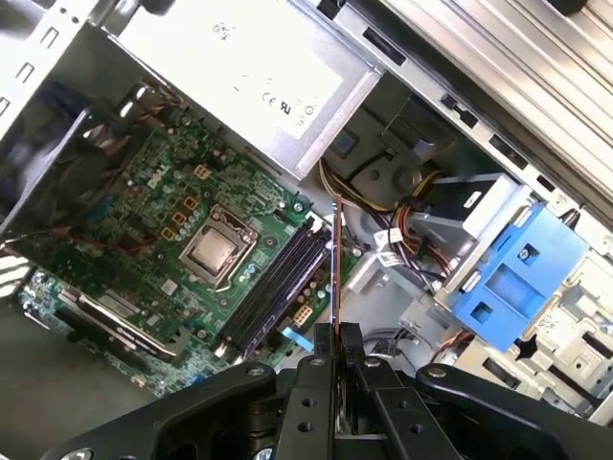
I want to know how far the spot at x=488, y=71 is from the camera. ~7.9 inches
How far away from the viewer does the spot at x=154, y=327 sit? ~12.4 inches
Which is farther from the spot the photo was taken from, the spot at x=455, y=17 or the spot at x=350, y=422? the spot at x=455, y=17
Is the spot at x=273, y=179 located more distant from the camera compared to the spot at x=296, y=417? yes
